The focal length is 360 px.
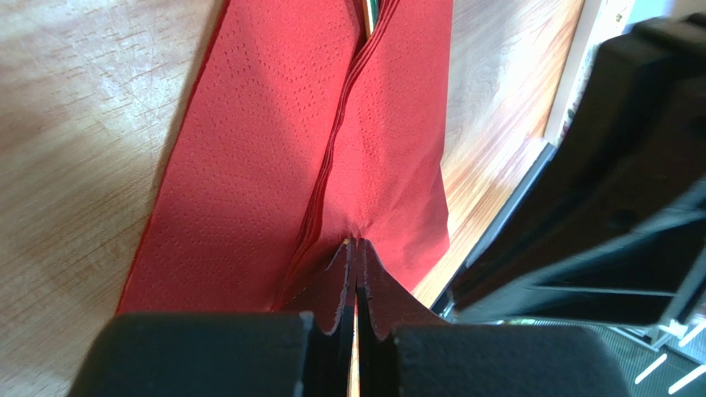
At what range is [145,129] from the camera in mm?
72

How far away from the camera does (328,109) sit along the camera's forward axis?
11.2cm

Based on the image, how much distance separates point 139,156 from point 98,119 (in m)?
0.010

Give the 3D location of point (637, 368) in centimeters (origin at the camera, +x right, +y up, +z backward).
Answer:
(288.5, -171.9, -365.0)

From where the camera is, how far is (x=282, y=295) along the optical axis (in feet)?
0.406

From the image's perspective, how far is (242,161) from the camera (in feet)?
0.307

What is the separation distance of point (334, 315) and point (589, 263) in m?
0.108

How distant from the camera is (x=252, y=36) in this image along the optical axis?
0.270ft

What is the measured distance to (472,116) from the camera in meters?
0.211

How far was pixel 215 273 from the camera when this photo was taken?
0.328 ft

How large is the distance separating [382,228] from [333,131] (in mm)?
59

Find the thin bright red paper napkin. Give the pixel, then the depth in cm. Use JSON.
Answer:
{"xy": [249, 166], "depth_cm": 9.6}

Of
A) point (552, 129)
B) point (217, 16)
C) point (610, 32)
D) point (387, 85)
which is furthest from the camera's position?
point (610, 32)

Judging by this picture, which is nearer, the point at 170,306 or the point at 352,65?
the point at 170,306

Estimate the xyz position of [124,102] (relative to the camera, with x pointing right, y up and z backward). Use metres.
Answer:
(-0.044, 0.019, -0.067)

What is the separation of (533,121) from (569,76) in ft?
0.234

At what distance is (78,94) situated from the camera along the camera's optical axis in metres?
0.061

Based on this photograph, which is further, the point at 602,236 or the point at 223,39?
the point at 602,236
